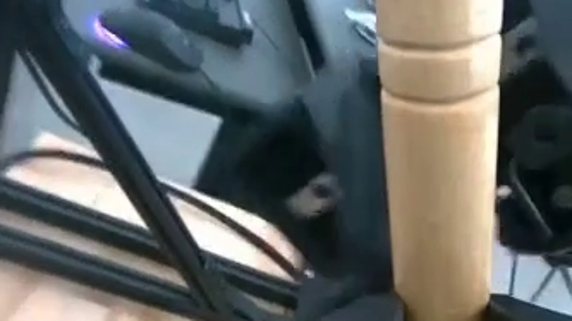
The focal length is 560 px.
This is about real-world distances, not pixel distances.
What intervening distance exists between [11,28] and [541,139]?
1.156ft

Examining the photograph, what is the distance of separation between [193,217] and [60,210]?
0.135m

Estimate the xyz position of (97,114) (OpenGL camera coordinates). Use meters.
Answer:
(-0.129, 0.031, -0.430)

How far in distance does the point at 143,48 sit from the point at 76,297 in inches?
13.31

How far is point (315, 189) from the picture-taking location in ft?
0.629

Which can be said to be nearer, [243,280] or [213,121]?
[243,280]

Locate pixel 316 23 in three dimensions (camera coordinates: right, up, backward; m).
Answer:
(0.053, 0.215, -0.920)

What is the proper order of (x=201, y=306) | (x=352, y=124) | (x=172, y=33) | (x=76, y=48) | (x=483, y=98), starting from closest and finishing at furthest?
(x=483, y=98) → (x=352, y=124) → (x=76, y=48) → (x=201, y=306) → (x=172, y=33)

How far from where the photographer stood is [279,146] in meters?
0.190

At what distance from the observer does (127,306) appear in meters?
0.522

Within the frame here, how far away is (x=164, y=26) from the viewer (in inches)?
29.39

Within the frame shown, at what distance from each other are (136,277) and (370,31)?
2.018 ft

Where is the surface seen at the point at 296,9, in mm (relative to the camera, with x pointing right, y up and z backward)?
(24, 269, -1056)

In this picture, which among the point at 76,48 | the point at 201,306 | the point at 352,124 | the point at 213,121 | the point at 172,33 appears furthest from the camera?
the point at 213,121

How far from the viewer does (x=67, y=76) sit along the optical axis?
1.370ft

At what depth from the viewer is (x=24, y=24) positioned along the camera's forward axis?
1.326ft

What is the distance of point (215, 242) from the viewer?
623 millimetres

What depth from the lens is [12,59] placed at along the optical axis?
425mm

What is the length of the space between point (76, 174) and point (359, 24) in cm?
55.8

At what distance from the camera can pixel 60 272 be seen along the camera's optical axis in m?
0.519

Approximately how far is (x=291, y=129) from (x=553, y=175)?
9.2cm

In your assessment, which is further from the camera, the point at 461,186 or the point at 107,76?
the point at 107,76
